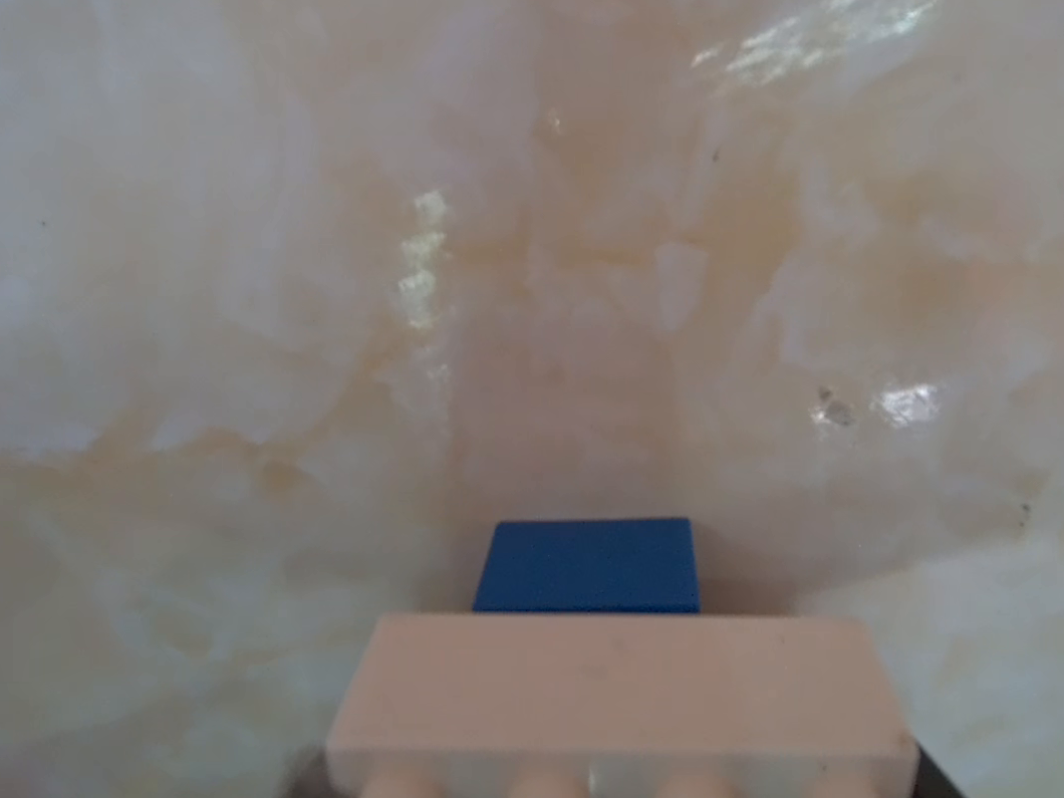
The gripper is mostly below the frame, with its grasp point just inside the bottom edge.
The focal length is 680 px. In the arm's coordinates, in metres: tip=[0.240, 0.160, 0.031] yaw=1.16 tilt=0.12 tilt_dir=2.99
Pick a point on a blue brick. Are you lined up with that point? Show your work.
Blue brick: pixel (588, 563)
Going straight down, the gripper lands at: (608, 759)
Gap right in the image ≈ -0.004 m
Gap up in the image ≈ 0.021 m
Image right, in the arm's axes = (cos(yaw), sin(yaw)) = (cos(1.16), sin(1.16)) = (0.399, 0.917)
Image up, in the arm's axes = (-sin(yaw), cos(yaw)) = (-0.917, 0.399)
Move = gap right × image right + gap up × image up = -0.004 × (0.399, 0.917) + 0.021 × (-0.917, 0.399) = (-0.021, 0.005) m
Target = tip + move = (0.240, 0.160) + (-0.021, 0.005) = (0.219, 0.165) m
Distance to move = √((-0.021)² + 0.005²) = 0.022 m
Lined up (within 0.02 m)? 0.022 ≥ 0.02, so no
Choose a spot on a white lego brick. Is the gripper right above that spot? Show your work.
White lego brick: pixel (618, 752)
Going straight down, the gripper lands at: (608, 759)
Gap right in the image ≈ 0.001 m
Gap up in the image ≈ 0.023 m
Image right, in the arm's axes = (cos(yaw), sin(yaw)) = (cos(1.16), sin(1.16)) = (0.399, 0.917)
Image up, in the arm's axes = (-sin(yaw), cos(yaw)) = (-0.917, 0.399)
Move = gap right × image right + gap up × image up = 0.001 × (0.399, 0.917) + 0.023 × (-0.917, 0.399) = (-0.021, 0.010) m
Target = tip + move = (0.240, 0.160) + (-0.021, 0.010) = (0.219, 0.170) m
Distance to move = √((-0.021)² + 0.010²) = 0.023 m
Lined up (within 0.02 m)? 0.023 ≥ 0.02, so no
